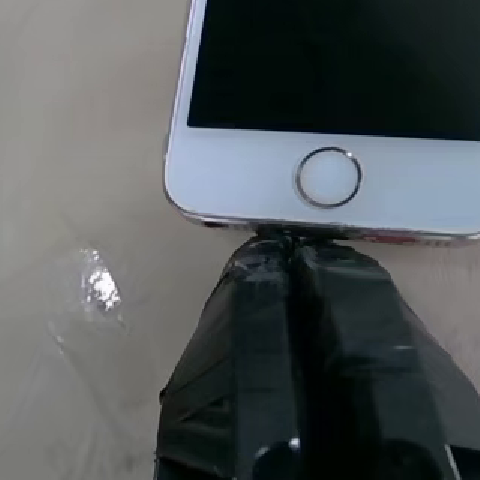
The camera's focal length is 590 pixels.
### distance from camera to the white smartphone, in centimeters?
~9.7 centimeters

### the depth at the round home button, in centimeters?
~9.6 centimeters

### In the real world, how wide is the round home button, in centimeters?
~1.1 centimeters

